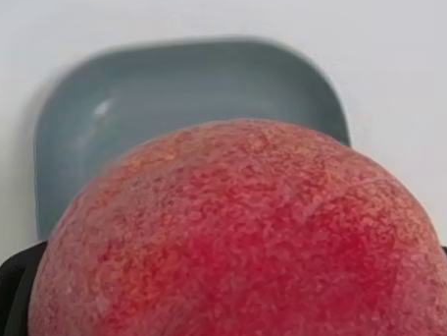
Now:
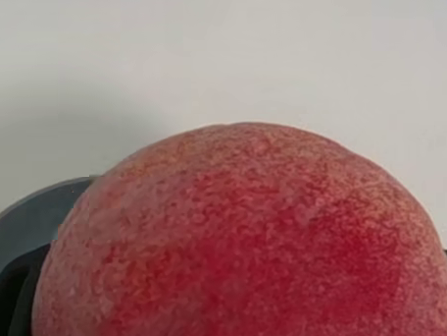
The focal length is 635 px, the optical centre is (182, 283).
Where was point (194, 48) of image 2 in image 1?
out of view
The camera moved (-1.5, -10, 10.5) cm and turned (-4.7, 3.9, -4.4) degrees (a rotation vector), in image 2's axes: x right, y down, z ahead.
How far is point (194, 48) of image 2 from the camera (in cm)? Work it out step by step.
In image 1: out of view, so can't triangulate
Depth ≈ 19.0 cm
